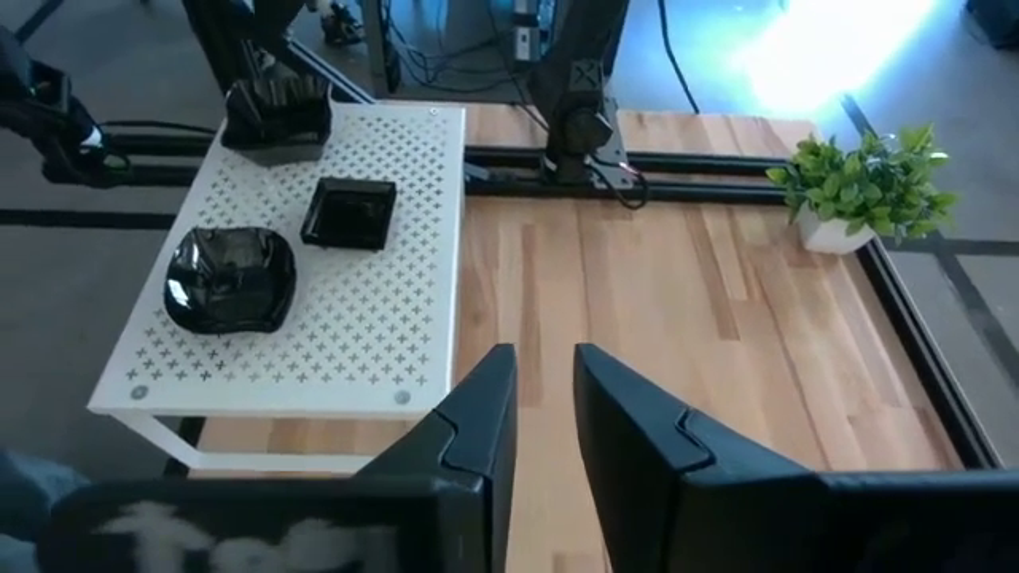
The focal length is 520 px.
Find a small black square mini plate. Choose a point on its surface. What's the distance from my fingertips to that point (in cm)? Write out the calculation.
Where the fingertips would meet: pixel (557, 370), depth ≈ 10.9 cm
Small black square mini plate: pixel (347, 215), depth ≈ 40.8 cm
Forward = object depth − fingertip depth = 40.8 − 10.9 = 29.9 cm
Right of the fingertips ≈ -13.6 cm
Down from the fingertips ≈ -7.1 cm
Straight-line distance = √(forward² + right² + down²) = √(29.9² + (-13.6)² + (-7.1)²) = 33.6 cm
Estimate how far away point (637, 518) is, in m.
0.073
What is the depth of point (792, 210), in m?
0.646
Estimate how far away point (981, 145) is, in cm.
218.3
